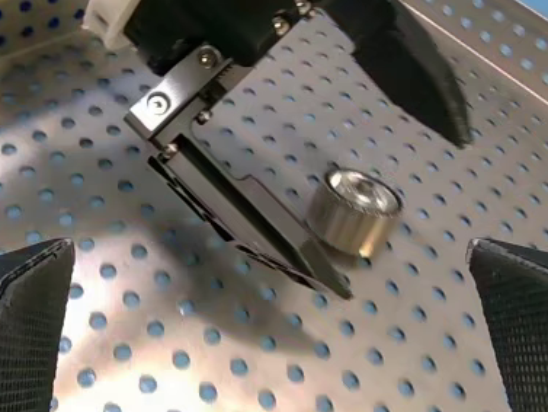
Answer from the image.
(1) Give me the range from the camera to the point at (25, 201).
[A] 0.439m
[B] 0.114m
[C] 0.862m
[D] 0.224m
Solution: D
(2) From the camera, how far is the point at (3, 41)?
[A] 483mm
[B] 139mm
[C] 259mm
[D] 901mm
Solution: C
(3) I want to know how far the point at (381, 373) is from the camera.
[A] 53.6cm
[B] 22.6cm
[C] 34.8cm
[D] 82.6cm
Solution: B
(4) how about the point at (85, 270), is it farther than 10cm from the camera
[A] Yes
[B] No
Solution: A
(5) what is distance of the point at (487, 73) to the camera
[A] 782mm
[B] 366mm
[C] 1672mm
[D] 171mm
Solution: B
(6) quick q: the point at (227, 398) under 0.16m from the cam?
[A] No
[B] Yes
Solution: A
